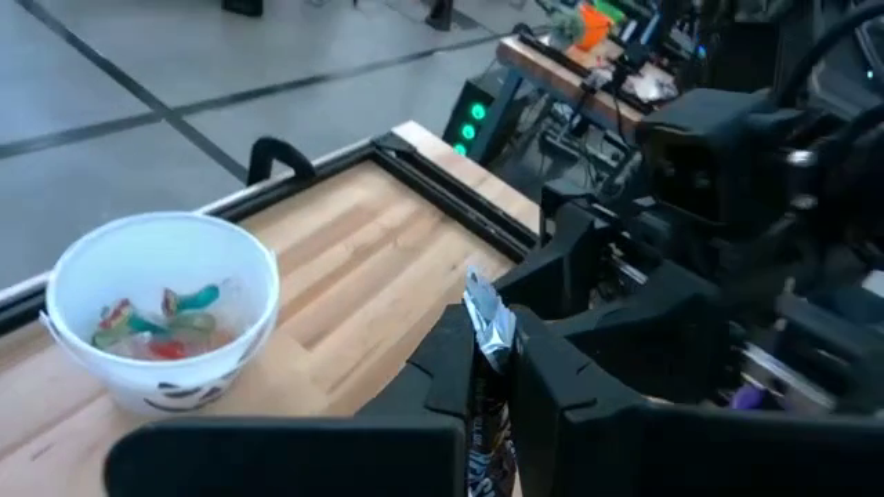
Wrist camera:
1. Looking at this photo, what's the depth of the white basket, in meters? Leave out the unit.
0.378
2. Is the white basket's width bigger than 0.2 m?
No.
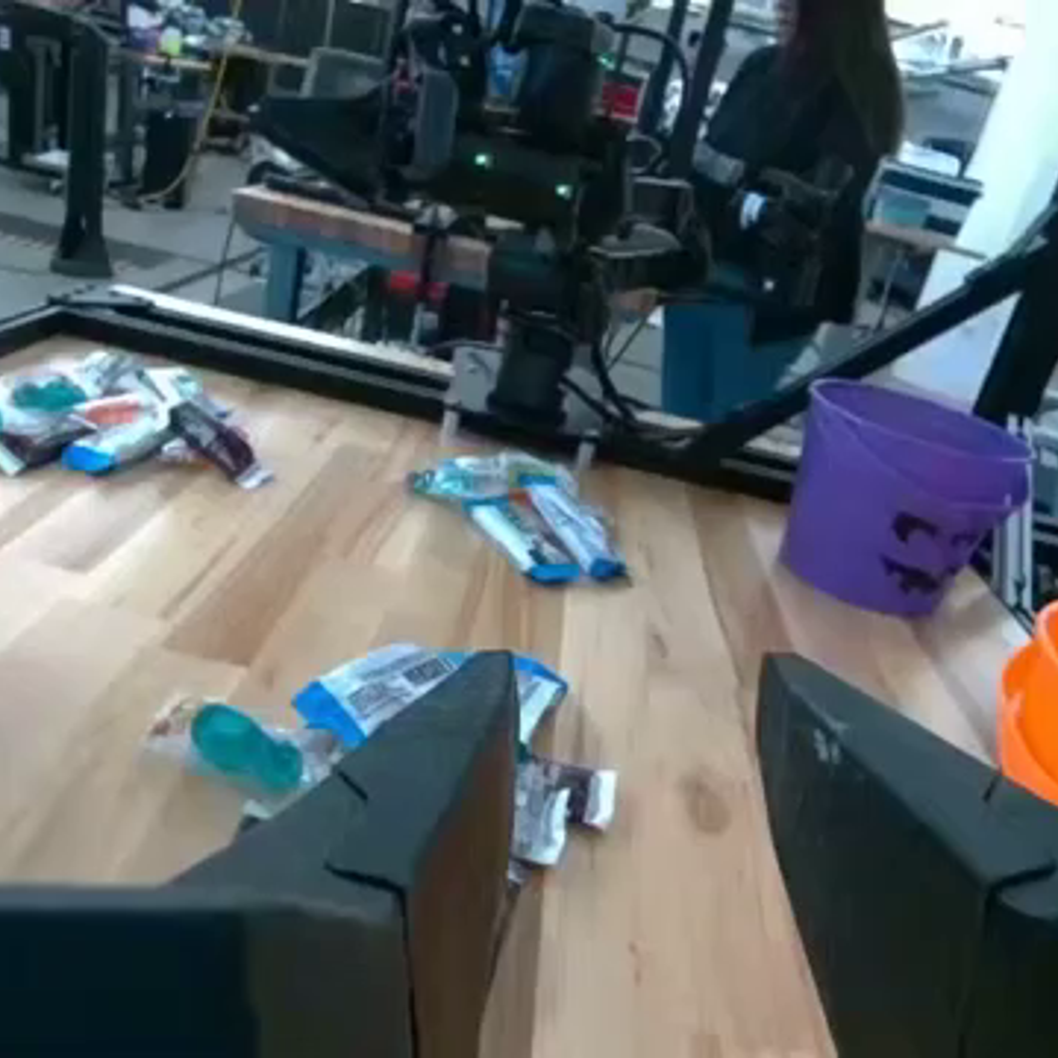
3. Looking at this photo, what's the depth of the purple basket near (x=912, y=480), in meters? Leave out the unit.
0.577
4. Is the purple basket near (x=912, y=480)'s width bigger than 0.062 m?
Yes.
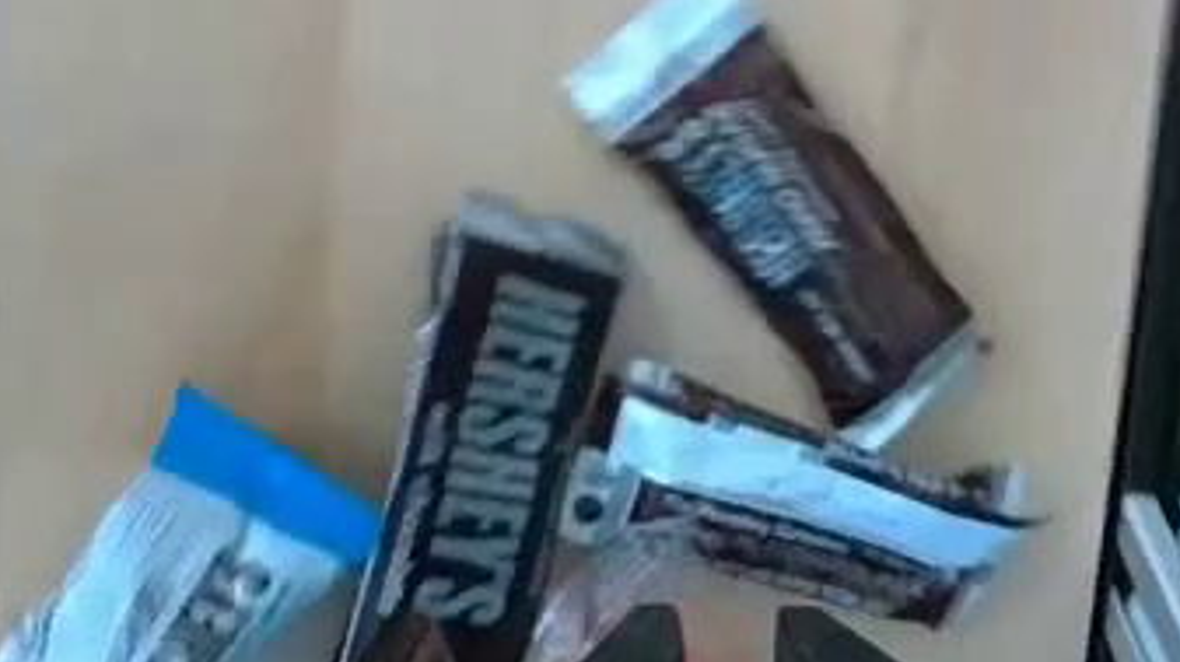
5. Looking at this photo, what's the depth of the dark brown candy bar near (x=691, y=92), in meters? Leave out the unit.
0.173
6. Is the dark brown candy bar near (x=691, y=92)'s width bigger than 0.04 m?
No.
